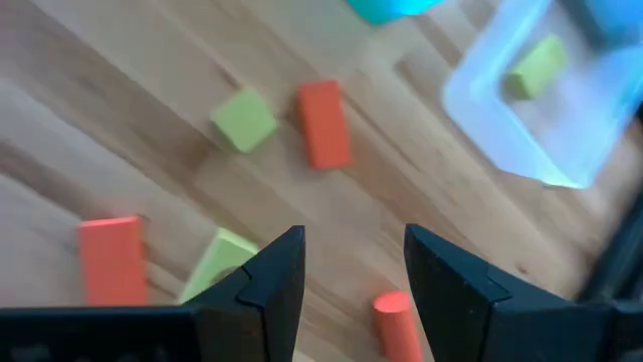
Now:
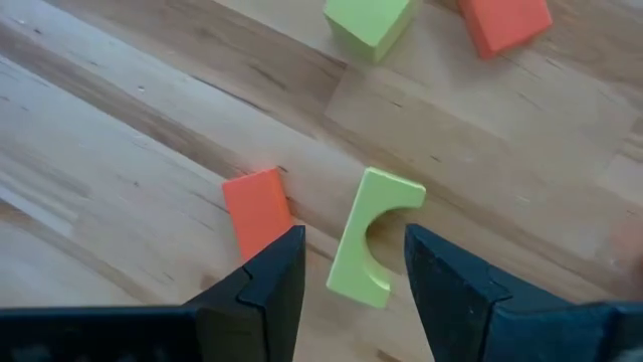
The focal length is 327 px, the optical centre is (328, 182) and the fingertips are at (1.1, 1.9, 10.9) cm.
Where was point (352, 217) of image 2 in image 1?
[200, 266]
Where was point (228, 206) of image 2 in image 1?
[80, 246]
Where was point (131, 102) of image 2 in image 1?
out of view
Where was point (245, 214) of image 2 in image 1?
[101, 257]
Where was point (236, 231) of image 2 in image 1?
[85, 271]
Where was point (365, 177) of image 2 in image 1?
[216, 235]
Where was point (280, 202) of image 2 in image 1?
[137, 246]
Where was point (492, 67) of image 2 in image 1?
[315, 174]
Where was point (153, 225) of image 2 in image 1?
out of view
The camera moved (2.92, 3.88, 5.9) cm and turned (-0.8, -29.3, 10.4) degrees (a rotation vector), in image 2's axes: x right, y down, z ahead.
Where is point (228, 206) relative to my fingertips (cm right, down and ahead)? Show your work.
In image 1: (80, 246)
Lens distortion: small
Corrected for the turn = (80, 246) rotated by (0.8, 29.3, -10.4) degrees = (294, 251)
Shift in x = 294 − 228 = 66 px
Pixels from centre = 294 − 328 = -34 px
Depth = (focal length × move right − pixels from centre × move ahead) ÷ shift = (327 × 2.92 − (-34) × 5.9) ÷ 66 = (954.84 − (-200.6)) ÷ 66 = 1155.44 ÷ 66 = 17.5 cm
Right of the camera = (x − centre x) × depth ÷ focal length = (228 − 328) × 17.5 ÷ 327 = -5.4 cm
Down from the camera = (y − centre y) × depth ÷ focal length = (206 − 182) × 17.5 ÷ 327 = 1.3 cm
From the fingertips = (right, down, depth) − fingertips = (-5.4, 1.3, 17.5) − (1.1, 1.9, 10.9) = (-6.5, -0.6, 6.6) cm
Between the fingers? no
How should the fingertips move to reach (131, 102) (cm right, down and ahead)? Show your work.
In image 1: out of view, so can't triangulate
Estimated depth ≈ 19.8 cm
Right of the camera ≈ -12.1 cm
Down from the camera ≈ -4.9 cm
From the fingertips = (right, down, depth) − fingertips = (-12.1, -4.9, 19.8) − (1.1, 1.9, 10.9) = (-13.2, -6.8, 8.9) cm
Between the fingers? no
